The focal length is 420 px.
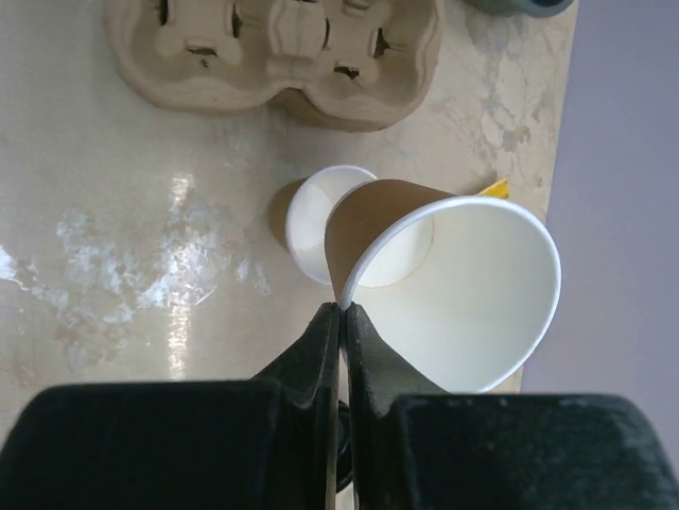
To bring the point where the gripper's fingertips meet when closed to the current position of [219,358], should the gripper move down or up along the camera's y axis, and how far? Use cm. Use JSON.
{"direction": "down", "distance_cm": 6.9}

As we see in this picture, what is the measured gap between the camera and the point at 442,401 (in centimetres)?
3.3

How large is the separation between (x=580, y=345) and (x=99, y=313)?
1.687 ft

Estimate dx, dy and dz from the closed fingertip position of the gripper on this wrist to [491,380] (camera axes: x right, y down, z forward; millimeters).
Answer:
(60, 30, 19)

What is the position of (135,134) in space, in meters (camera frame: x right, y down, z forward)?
(-0.161, -0.096, 0.313)

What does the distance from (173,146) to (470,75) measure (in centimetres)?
31.3

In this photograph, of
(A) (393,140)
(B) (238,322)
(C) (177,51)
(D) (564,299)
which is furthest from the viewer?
(D) (564,299)

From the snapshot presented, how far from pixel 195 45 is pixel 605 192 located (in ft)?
1.48

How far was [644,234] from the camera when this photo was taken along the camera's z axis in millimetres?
440

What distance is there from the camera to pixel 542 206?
1.754 feet

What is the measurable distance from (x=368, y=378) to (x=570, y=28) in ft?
1.92

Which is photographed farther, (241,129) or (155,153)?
(241,129)

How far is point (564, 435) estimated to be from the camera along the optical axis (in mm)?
32

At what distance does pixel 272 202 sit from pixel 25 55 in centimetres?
19.5

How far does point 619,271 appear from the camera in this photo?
46.3 cm

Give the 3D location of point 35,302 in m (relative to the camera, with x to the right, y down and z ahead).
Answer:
(-0.230, 0.030, 0.303)

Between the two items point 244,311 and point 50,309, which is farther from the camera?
point 244,311

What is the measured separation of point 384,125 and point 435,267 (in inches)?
5.75

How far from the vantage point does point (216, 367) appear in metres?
0.38

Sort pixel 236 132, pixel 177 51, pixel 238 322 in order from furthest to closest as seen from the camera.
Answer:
pixel 238 322, pixel 236 132, pixel 177 51

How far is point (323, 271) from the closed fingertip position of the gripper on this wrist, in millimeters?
159

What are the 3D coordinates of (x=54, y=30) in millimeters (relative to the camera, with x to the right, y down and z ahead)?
(-199, -156, 280)

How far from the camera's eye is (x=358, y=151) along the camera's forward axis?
15.78 inches

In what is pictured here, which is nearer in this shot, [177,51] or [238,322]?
[177,51]

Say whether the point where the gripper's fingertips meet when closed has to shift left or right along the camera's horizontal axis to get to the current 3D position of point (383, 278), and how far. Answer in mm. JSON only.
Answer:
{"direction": "right", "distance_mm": 21}

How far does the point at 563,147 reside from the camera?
20.44 inches

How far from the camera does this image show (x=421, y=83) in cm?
30.9
